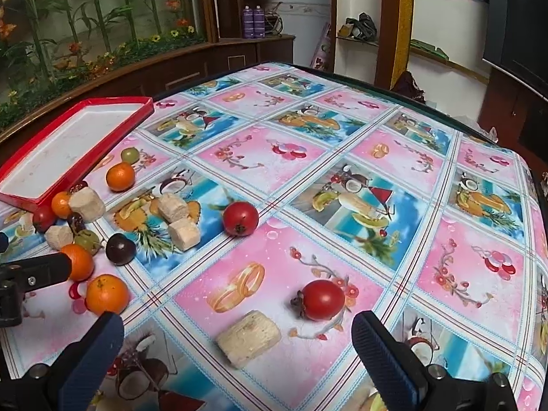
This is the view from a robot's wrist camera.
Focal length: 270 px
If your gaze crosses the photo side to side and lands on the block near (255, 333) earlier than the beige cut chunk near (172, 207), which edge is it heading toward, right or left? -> left
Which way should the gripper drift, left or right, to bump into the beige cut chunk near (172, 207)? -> left
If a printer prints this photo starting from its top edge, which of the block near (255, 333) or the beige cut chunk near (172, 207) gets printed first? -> the beige cut chunk
